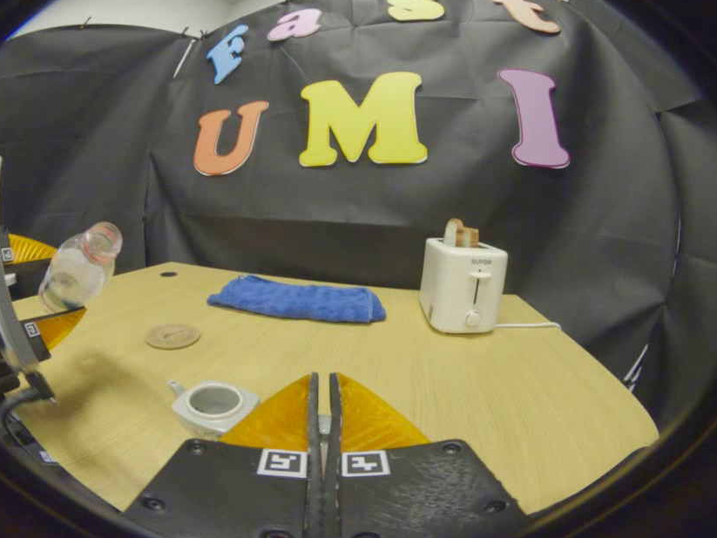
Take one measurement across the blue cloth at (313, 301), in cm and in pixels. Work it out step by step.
Physical span ≈ 34.7 cm
Opposite edges: (220, 291), (383, 309)
Span in pixels = sqrt((383 - 220)^2 + (309 - 291)^2) = 164 px
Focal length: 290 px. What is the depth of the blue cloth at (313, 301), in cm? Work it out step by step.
Distance = focal length * physical span / span in pixels = 290 * 34.7 / 164 = 61.4 cm
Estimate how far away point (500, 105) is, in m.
0.488
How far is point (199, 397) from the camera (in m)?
0.193
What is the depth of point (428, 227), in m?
0.681
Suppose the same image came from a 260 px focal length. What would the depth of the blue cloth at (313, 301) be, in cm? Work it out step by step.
Distance = focal length * physical span / span in pixels = 260 * 34.7 / 164 = 55.0 cm
